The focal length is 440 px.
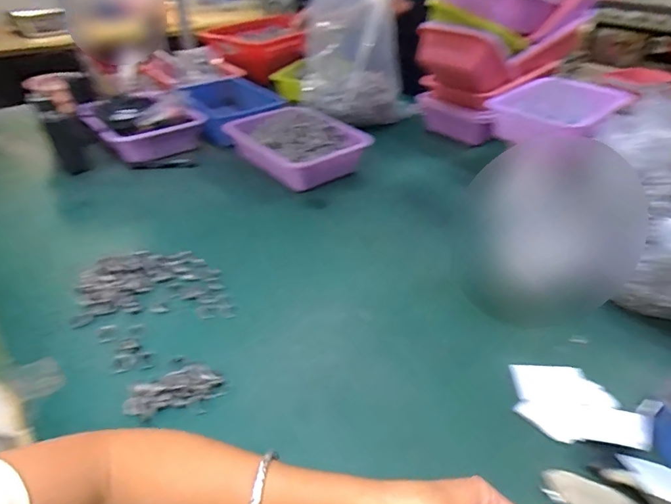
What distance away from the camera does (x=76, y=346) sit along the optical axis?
0.601 m

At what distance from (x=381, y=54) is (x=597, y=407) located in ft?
3.294

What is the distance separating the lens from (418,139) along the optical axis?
1148mm

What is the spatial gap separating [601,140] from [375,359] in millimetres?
599

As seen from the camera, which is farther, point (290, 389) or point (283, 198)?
point (283, 198)

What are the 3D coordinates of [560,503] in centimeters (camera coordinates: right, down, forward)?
(21.9, 24.4, 43.0)

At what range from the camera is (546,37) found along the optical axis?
3.483 ft

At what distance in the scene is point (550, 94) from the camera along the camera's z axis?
899 millimetres

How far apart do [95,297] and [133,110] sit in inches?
24.68

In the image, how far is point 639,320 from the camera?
0.685m

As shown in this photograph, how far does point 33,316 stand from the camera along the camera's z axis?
0.668 meters

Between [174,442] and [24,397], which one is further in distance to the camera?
[24,397]

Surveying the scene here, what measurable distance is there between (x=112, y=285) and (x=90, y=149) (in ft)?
2.016

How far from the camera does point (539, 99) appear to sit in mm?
877

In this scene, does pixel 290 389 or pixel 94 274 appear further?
pixel 94 274

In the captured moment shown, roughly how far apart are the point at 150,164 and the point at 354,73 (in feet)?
1.947

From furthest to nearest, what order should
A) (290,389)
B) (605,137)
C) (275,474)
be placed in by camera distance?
(605,137), (290,389), (275,474)

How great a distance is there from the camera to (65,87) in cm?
125.8

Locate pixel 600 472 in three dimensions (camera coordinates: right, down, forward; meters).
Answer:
(0.269, 0.224, 0.449)

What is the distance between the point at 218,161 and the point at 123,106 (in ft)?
0.961

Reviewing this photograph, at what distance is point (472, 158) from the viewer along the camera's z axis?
1097 mm

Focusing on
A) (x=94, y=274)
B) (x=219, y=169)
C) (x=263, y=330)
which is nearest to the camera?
(x=263, y=330)

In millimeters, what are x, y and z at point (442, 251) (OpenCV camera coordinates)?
(190, -1, 783)
